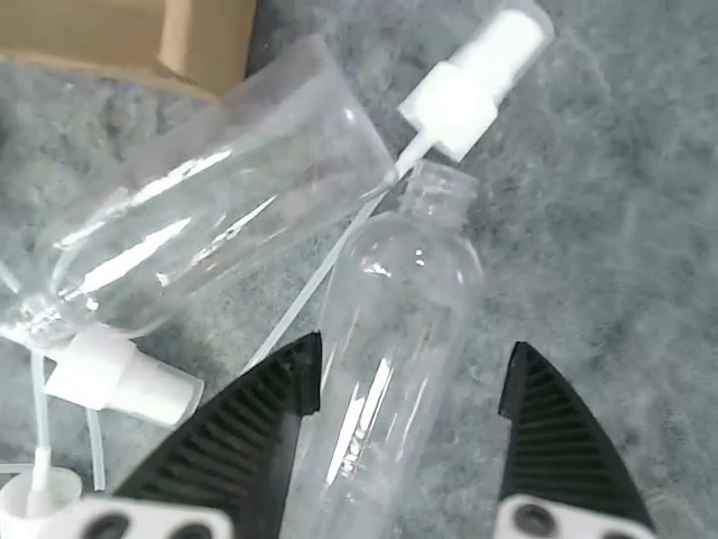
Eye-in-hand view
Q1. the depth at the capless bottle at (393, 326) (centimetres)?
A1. The camera is 17.0 centimetres from the capless bottle at (393, 326).

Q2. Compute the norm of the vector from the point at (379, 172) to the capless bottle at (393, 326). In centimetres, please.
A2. Roughly 5.1 centimetres.

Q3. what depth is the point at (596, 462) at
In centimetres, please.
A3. The point at (596, 462) sits about 8.8 centimetres away.

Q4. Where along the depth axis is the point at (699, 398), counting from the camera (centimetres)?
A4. Close to 17.1 centimetres.

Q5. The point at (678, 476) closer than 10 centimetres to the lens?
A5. No

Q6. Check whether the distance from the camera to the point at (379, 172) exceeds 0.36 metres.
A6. No

